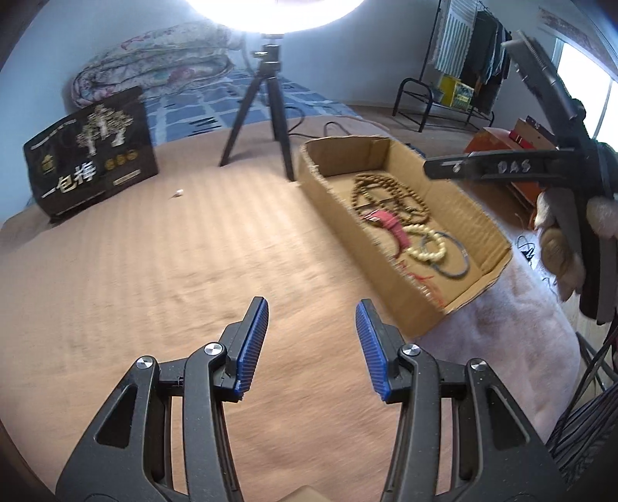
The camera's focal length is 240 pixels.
Do you think the spot at (141, 207) or the tan blanket at (135, 270) is closer to the camera? Return JSON. -> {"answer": "tan blanket at (135, 270)"}
In this picture, how far from the camera is the spot at (415, 348), in millimeters? Return JSON. -> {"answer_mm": 75}
Is the camera more than 450 millimeters away from the spot at (106, 242)? Return JSON. -> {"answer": false}
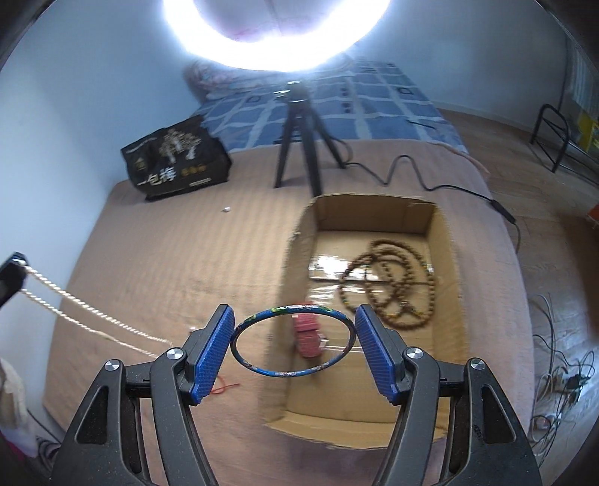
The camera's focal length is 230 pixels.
Do you think the spot at (425, 362) or the open cardboard box at (446, 239) is closer to the camera? Return JSON. -> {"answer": "spot at (425, 362)"}
In this picture, how far from the camera is the spot at (330, 341), in millimeters? Return JSON. -> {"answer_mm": 232}
Is the camera more than 200 millimeters away from the spot at (197, 124)? Return JSON. -> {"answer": true}
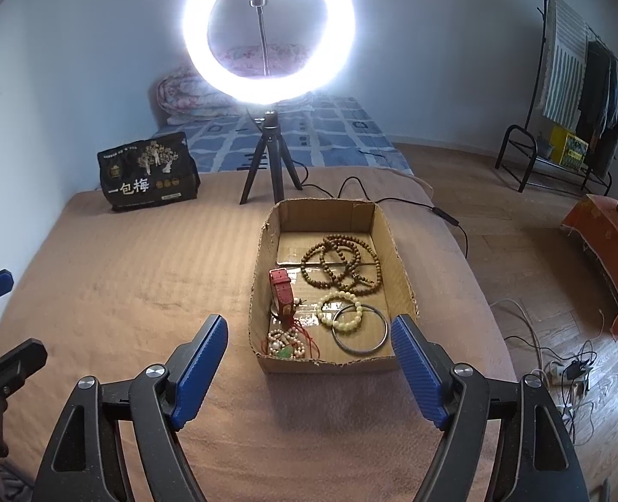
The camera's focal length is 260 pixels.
Do you think the black printed bag at (145, 174) or the open cardboard box at (400, 272) is closer to the camera? Return JSON. -> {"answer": "open cardboard box"}
In this picture, how far from the camera is the red watch strap at (282, 291), in millimeters? Return JSON. -> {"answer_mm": 289}
Is the camera more than 830 millimeters away from the tan blanket at (122, 272)? Return JSON. -> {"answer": false}
